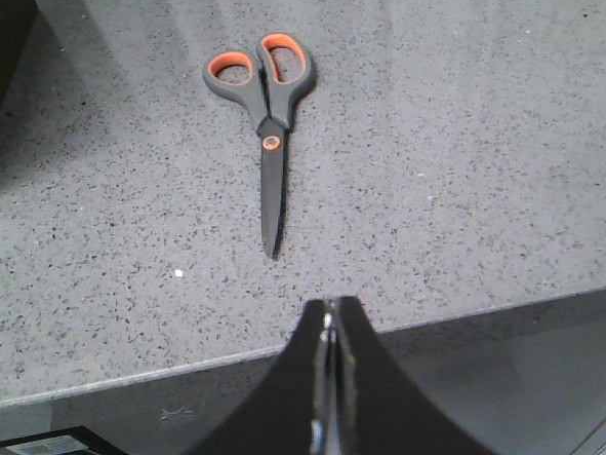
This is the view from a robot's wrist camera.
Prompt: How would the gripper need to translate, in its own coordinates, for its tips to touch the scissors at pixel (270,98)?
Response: 3.9 centimeters to the left / 1.5 centimeters up / 24.1 centimeters forward

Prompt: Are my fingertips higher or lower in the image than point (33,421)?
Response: higher

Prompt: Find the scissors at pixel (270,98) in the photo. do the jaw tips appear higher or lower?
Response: lower

